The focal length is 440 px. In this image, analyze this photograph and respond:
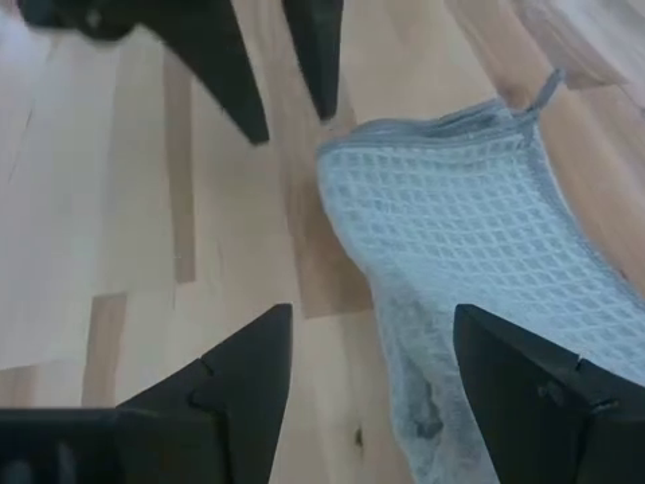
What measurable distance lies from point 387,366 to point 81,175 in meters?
0.177

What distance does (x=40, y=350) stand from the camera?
0.174 meters

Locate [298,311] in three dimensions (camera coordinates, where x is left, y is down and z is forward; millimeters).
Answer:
(10, 29, 182)

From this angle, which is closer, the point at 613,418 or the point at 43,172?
the point at 613,418

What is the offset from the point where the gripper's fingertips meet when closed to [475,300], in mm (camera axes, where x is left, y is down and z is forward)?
(-44, 3, 54)

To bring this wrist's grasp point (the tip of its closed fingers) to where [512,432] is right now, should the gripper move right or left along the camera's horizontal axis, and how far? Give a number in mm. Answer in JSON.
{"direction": "right", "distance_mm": 21}

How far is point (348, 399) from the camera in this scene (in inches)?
6.42

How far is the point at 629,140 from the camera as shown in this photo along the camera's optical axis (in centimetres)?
23.3

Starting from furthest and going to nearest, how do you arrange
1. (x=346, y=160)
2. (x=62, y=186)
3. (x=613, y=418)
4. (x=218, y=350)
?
1. (x=62, y=186)
2. (x=346, y=160)
3. (x=218, y=350)
4. (x=613, y=418)

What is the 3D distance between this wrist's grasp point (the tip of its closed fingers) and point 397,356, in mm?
55

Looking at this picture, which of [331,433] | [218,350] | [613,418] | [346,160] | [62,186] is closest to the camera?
[613,418]

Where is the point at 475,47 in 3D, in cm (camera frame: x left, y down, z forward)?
(-9.8, -12.5, 27.7)

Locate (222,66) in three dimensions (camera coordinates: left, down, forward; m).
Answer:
(0.040, -0.071, 0.178)

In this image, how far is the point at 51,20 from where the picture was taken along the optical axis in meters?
0.183

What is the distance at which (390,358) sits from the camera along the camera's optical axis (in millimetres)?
159

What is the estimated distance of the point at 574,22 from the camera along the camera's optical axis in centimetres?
29.3

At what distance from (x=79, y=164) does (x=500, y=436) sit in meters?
0.228

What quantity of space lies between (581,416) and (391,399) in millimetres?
102

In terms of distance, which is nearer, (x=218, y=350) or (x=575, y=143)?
(x=218, y=350)

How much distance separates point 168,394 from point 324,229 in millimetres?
146

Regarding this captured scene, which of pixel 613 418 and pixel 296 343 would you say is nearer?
pixel 613 418

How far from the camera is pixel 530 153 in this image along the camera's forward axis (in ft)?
0.652

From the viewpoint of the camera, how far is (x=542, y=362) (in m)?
0.072

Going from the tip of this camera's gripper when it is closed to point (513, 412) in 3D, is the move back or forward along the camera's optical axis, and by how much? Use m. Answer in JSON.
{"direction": "back", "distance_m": 0.032}

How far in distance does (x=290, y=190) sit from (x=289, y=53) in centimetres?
11.0

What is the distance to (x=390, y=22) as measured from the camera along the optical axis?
292 millimetres

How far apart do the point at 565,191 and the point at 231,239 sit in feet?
0.542
